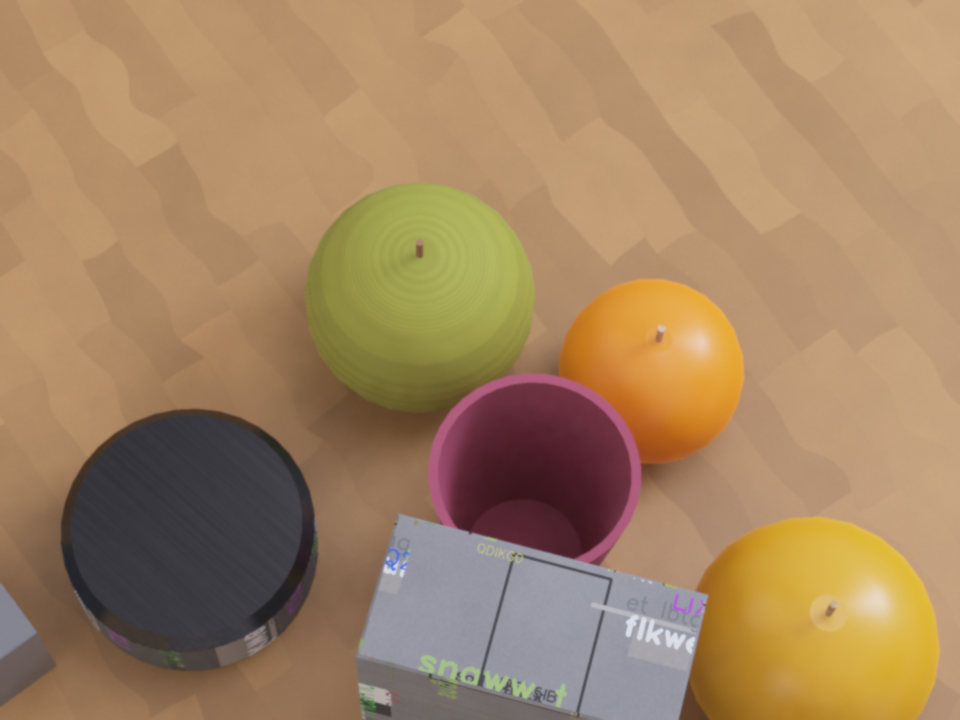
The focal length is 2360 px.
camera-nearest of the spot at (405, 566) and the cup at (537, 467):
spot at (405, 566)
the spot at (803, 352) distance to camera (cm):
85
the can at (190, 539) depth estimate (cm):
79
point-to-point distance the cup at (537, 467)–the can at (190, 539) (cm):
12
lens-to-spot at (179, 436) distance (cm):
80
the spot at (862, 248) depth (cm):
87
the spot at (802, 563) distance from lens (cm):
75
